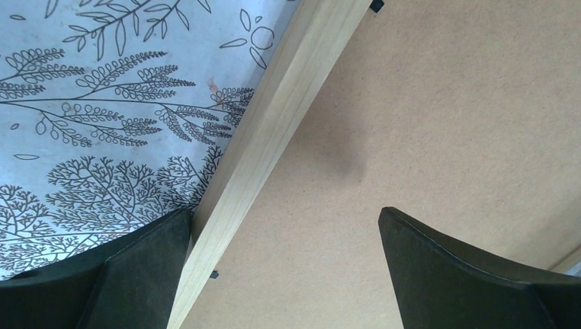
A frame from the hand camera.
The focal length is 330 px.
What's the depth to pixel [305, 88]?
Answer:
Approx. 11.9 cm
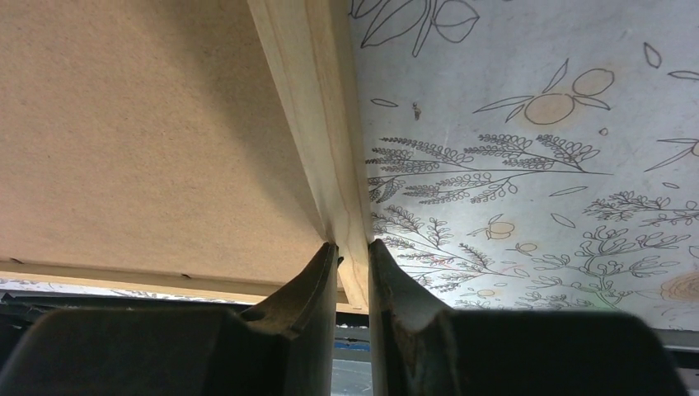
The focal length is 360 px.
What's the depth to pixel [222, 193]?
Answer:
Approx. 13.4 cm
